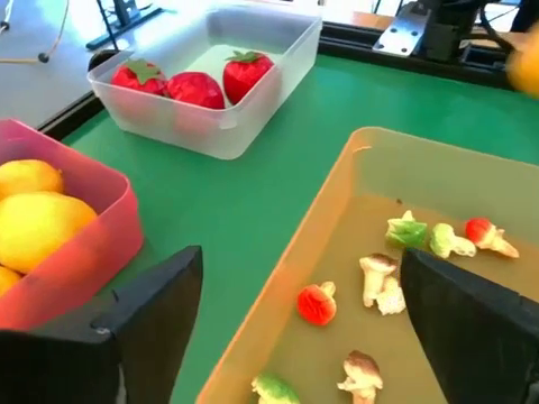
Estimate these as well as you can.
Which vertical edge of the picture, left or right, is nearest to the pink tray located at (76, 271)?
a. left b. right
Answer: a
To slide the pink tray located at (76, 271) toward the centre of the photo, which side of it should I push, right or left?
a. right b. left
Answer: b
